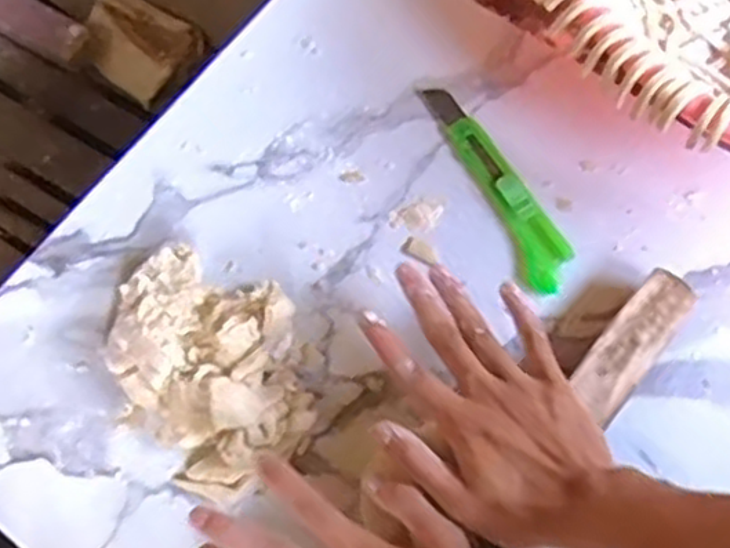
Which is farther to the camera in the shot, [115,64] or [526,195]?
[115,64]

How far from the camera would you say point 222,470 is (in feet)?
1.89

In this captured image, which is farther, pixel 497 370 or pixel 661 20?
pixel 661 20

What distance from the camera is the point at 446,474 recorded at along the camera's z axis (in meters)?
0.51

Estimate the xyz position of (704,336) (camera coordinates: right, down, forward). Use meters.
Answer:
(0.224, 0.041, 0.588)

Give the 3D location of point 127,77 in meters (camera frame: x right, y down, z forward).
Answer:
(-0.289, -0.239, 1.123)

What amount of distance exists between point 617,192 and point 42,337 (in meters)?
0.41

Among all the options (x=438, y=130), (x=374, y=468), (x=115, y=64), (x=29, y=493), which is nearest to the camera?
(x=374, y=468)

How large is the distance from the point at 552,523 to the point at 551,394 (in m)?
0.08

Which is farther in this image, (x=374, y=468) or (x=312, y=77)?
(x=312, y=77)

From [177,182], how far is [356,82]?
151 millimetres

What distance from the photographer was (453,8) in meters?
0.69

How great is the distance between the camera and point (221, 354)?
57.2 cm

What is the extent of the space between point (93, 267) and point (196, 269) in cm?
7.7

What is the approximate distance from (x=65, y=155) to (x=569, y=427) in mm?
809

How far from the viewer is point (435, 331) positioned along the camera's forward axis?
0.54m

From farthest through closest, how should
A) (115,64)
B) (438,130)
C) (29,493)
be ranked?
(115,64) → (438,130) → (29,493)

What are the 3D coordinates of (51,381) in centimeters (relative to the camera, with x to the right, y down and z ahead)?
(-20.7, 7.1, 61.3)

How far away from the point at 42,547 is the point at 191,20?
0.73 m

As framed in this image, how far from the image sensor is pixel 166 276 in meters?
0.61

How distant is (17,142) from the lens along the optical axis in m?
1.13

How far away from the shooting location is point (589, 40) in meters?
0.56

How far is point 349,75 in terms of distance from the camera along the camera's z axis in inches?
26.64
